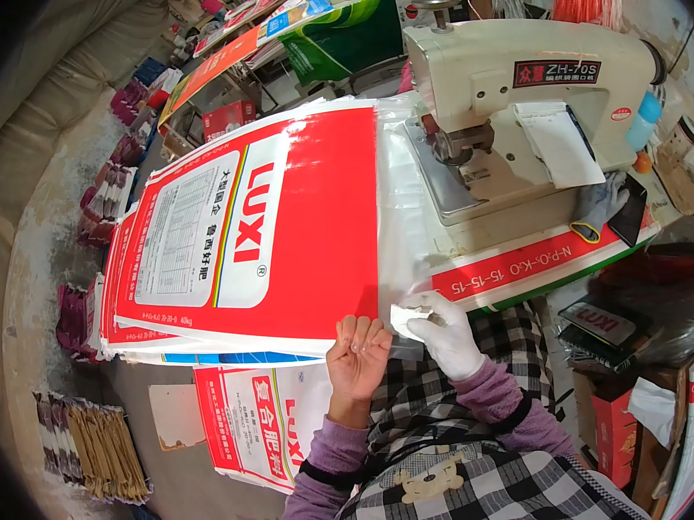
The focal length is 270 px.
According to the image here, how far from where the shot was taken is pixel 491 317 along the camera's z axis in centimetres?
49.3

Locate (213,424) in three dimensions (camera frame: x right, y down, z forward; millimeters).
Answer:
(-622, 745, 935)

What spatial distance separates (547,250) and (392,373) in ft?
1.227

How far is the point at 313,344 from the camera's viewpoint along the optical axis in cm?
44.1

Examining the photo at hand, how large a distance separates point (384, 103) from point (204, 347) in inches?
27.58

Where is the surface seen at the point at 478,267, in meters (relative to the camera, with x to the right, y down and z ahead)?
(0.221, 0.013, 0.412)

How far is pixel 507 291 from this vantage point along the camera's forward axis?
37.8 cm

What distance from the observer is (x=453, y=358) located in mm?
289

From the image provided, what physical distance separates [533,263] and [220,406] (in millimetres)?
1230

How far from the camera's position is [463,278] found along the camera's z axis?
1.363 ft

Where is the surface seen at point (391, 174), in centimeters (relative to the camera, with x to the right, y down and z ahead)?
(8.8, -17.1, 51.4)

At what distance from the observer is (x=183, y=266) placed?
0.578 m

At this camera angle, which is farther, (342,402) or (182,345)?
(182,345)

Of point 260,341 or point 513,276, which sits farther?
point 260,341

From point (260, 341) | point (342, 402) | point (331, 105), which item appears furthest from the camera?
point (331, 105)

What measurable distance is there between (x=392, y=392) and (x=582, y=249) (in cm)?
44.7

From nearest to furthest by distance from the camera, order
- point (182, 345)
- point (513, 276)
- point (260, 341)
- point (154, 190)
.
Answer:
point (513, 276)
point (260, 341)
point (182, 345)
point (154, 190)

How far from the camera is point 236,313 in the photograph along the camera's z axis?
481 millimetres

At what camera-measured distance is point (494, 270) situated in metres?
0.398

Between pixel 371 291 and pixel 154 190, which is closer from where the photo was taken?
pixel 371 291

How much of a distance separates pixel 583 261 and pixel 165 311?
92.2 centimetres

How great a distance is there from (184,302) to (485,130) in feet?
2.275

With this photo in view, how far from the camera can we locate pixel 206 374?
1.023 m
